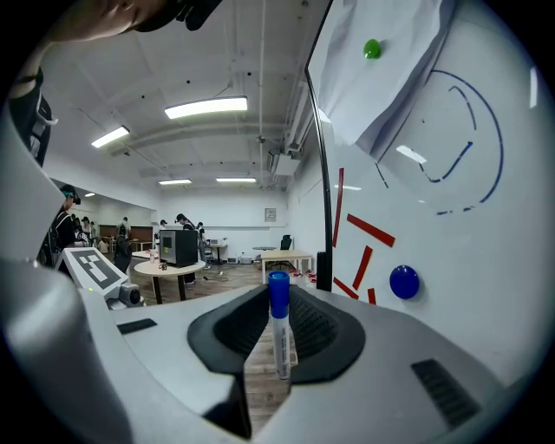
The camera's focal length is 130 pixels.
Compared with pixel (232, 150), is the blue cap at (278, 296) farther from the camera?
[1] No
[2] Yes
1
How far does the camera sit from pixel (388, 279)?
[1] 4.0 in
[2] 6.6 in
1
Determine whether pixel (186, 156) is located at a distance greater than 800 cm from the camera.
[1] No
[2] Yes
1
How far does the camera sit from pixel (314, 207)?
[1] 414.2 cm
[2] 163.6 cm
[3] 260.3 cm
3
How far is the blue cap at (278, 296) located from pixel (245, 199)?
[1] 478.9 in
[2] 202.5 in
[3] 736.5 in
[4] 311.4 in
2
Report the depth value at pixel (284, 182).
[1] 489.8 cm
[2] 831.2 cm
1
